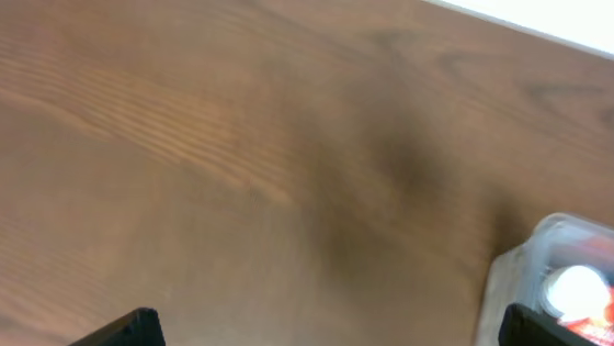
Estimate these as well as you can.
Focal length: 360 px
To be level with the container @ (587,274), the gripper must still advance 11.9cm.
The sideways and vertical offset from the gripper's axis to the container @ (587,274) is 17.8cm right and 7.7cm down.
